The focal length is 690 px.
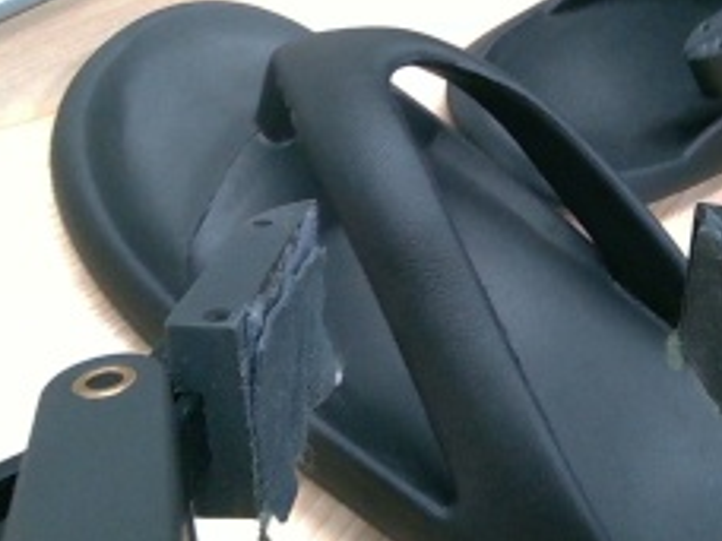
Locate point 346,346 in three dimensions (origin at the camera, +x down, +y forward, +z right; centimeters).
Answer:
(1.9, 17.3, -0.3)

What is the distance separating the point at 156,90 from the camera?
21.0cm

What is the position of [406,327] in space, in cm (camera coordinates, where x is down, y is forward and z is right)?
(1.3, 15.6, 1.1)

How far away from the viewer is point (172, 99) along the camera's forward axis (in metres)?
0.21

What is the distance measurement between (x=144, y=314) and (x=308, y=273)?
0.298 ft

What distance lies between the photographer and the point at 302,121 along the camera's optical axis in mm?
172

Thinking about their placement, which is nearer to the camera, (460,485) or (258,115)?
(460,485)

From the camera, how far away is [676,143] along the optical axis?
252 millimetres

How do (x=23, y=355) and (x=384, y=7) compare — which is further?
(x=384, y=7)

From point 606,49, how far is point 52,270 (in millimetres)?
218

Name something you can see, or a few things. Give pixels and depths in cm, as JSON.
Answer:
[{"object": "strap", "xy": [397, 207], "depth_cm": 15.7}]

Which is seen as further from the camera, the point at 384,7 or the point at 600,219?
the point at 384,7

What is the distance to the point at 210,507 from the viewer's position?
0.08 m

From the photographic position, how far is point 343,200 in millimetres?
162

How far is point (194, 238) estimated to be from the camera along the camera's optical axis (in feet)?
0.62

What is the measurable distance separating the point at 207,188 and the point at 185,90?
3.5cm

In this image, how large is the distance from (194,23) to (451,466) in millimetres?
159

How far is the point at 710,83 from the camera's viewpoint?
0.22 metres
